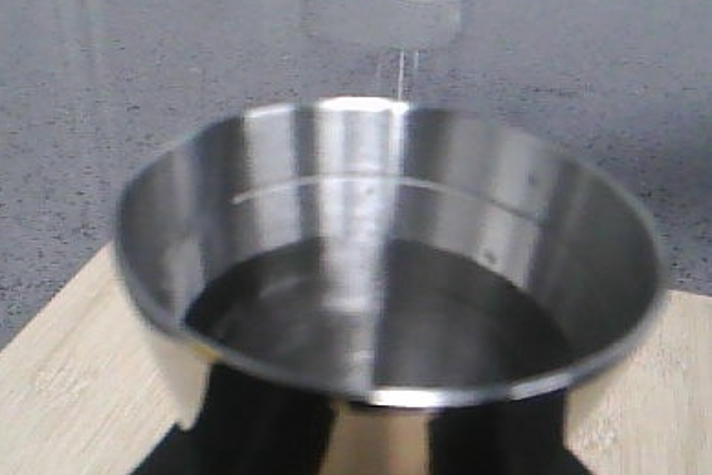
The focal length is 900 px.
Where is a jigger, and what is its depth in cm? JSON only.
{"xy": [382, 283], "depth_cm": 10.4}
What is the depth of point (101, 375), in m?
0.29
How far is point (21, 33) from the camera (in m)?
0.60
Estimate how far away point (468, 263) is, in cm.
10.4
